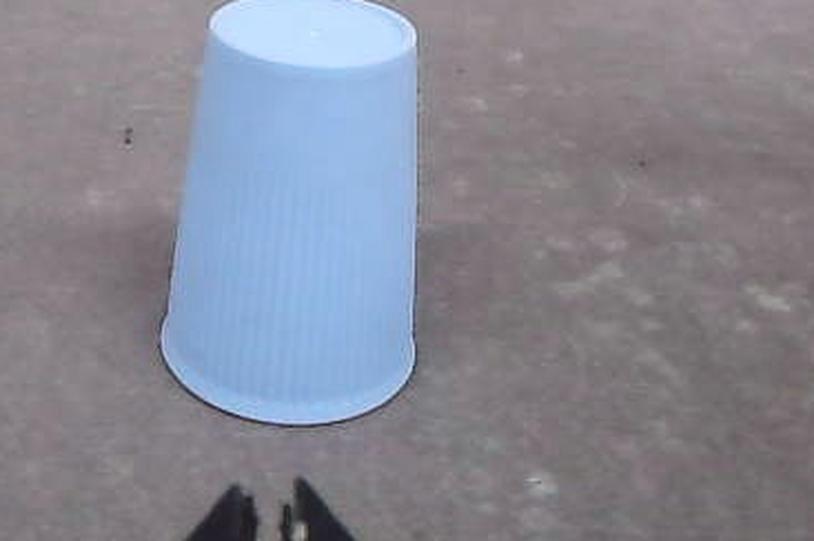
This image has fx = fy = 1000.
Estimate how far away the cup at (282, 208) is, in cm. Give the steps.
Actual span ≈ 6.8 cm
Edge pixels: (182, 207), (415, 211)
Apparent span = √((415 - 182)² + (211 - 207)²) = 233 px
Depth = focal length × actual span / apparent span = 1000 × 6.8 / 233 = 29.2 cm
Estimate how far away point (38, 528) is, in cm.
26.3
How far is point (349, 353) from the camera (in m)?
0.295
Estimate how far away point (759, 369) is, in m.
0.336
